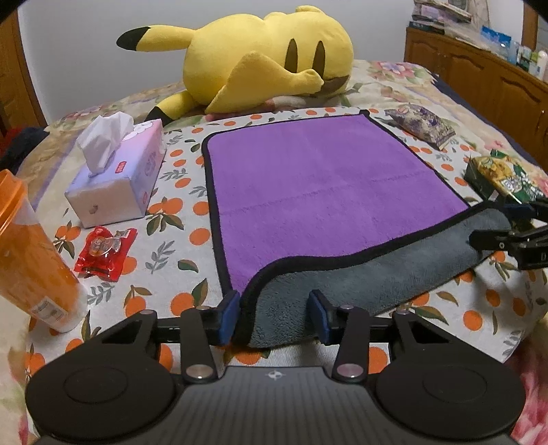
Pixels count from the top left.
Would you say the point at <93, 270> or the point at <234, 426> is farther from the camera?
point at <93, 270>
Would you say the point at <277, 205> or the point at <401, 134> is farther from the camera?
point at <401, 134>
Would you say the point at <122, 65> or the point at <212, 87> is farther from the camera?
point at <122, 65>
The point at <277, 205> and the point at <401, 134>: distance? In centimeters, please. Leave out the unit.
28.5
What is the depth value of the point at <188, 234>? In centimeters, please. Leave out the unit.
23.2
